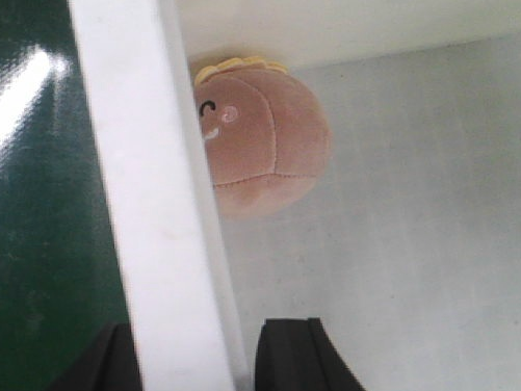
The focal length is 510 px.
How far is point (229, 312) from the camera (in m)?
0.090
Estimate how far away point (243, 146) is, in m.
0.238
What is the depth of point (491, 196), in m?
0.327
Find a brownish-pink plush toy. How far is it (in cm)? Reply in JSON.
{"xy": [264, 128], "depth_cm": 23.8}
